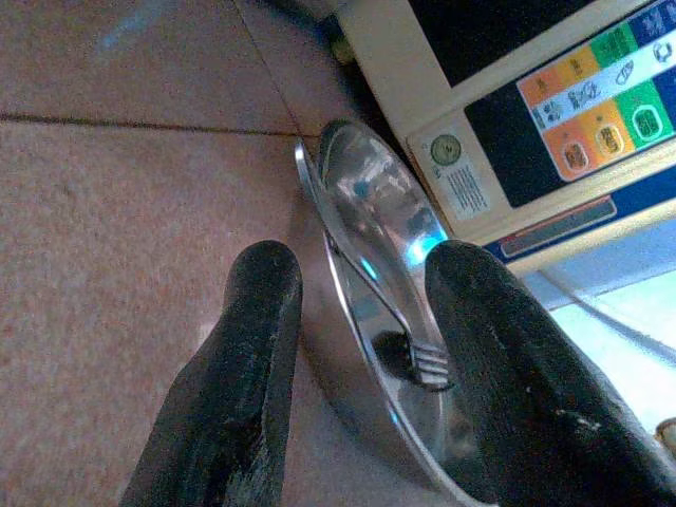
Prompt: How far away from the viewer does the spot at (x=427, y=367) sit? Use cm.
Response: 20.3 cm

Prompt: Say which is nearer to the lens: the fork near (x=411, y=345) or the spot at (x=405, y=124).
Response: The fork near (x=411, y=345)

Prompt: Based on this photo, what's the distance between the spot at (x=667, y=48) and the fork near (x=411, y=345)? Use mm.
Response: 207 mm

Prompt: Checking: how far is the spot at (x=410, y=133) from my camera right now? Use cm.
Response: 27.3 cm

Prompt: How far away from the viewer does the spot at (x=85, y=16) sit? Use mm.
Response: 116 mm

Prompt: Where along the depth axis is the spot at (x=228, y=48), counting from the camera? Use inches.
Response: 7.0 in

